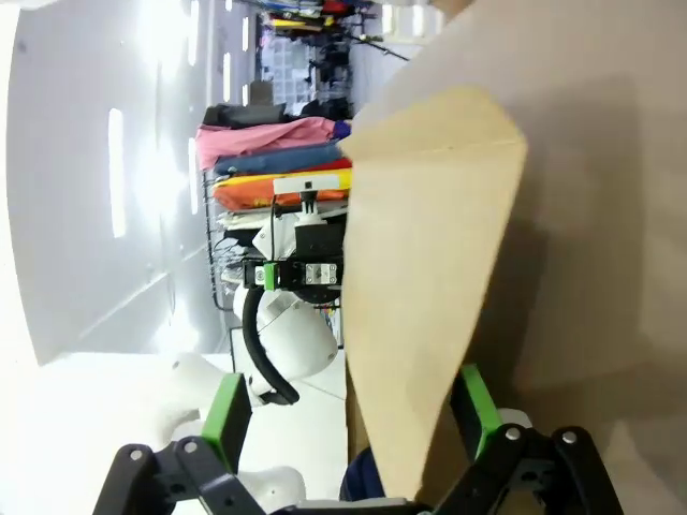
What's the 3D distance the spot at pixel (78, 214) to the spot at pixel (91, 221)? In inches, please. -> 7.3
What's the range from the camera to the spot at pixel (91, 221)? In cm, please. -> 250.7
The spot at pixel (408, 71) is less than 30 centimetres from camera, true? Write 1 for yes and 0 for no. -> 0
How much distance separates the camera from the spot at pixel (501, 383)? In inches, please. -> 9.0
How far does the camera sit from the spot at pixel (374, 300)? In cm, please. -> 25.7
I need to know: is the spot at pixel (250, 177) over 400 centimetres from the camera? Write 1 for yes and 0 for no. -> 0
